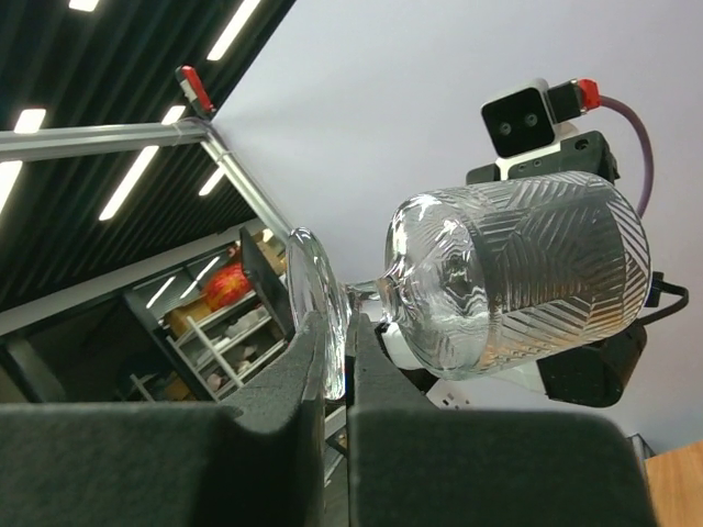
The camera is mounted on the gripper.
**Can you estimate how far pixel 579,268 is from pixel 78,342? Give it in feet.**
16.4 feet

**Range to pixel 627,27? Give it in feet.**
2.0 feet

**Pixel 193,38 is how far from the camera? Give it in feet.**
8.2 feet

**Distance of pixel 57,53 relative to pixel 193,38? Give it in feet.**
2.2 feet

